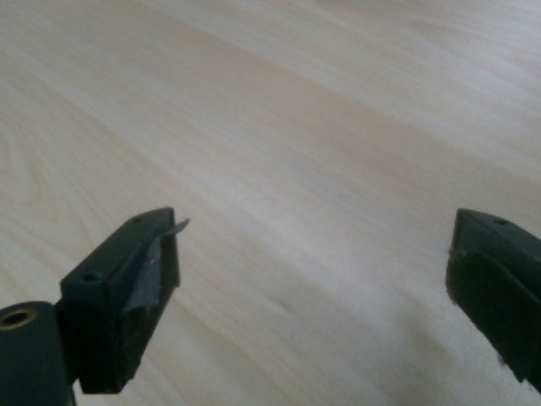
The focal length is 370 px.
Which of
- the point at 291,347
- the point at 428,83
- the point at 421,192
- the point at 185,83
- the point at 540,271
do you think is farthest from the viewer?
the point at 185,83

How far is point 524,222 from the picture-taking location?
135 mm

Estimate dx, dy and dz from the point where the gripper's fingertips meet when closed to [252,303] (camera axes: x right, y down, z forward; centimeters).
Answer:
(-1.8, 3.0, 2.3)

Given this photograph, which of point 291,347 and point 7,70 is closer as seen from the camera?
point 291,347

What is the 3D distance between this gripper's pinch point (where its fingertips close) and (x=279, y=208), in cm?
4.2

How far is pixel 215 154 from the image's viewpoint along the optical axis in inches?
6.76

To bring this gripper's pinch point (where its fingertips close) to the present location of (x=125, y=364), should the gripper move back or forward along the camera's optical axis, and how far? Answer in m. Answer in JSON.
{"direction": "back", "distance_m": 0.043}

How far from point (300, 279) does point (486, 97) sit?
0.394 feet

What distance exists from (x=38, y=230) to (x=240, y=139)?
0.099m

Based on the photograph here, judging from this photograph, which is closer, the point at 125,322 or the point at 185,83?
the point at 125,322

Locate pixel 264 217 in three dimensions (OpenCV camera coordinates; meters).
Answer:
(-0.002, 0.006, 0.152)

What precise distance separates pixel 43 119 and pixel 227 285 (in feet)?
0.478

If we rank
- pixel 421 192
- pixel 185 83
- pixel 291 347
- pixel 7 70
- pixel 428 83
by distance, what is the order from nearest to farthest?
pixel 291 347 < pixel 421 192 < pixel 428 83 < pixel 185 83 < pixel 7 70

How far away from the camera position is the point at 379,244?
13.9 cm

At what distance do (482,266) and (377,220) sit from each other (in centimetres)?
6.3

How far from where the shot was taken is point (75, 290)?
0.209 feet

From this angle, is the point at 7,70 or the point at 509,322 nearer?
the point at 509,322

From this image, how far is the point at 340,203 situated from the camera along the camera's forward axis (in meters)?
0.150

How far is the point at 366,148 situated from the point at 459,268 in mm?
83

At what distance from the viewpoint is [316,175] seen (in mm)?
158

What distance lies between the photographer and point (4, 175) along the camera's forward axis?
0.185 metres

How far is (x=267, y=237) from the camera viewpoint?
147mm

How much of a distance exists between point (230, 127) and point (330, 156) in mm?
51

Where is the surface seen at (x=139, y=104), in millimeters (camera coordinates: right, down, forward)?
(-69, -52, 196)

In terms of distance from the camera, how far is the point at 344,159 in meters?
0.160

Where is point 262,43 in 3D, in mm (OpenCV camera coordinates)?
(-4, -90, 206)

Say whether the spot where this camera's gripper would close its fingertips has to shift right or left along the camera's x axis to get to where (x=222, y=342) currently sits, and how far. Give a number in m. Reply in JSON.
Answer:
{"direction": "left", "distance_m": 0.028}
